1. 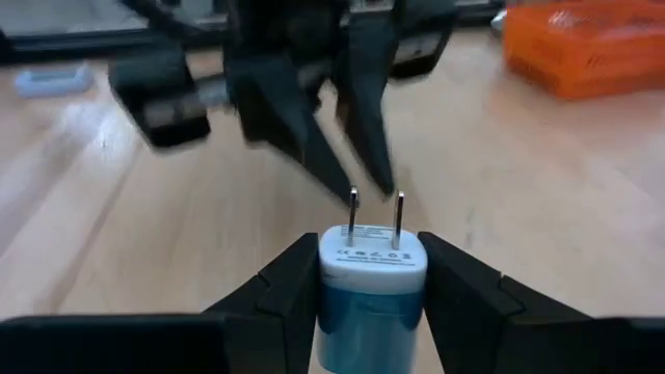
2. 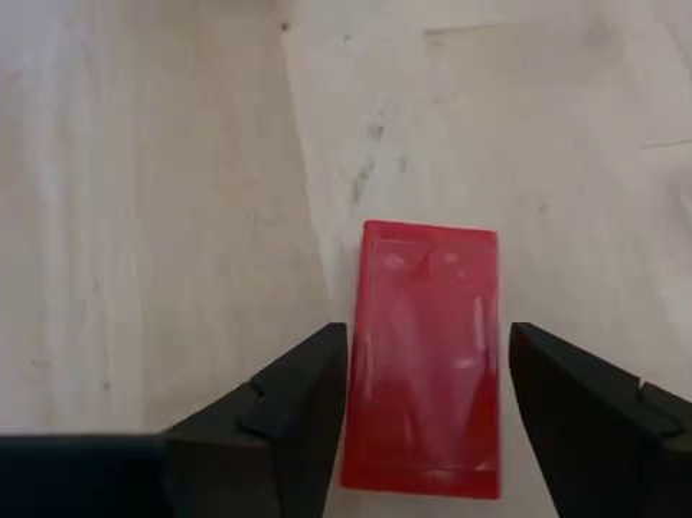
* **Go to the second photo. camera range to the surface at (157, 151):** 14 cm.
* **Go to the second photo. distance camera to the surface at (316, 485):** 8 cm.
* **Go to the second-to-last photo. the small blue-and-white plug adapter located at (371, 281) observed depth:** 8 cm.
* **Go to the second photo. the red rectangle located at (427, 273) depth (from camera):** 11 cm.
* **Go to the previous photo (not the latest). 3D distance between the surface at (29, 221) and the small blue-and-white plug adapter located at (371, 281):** 23 cm.
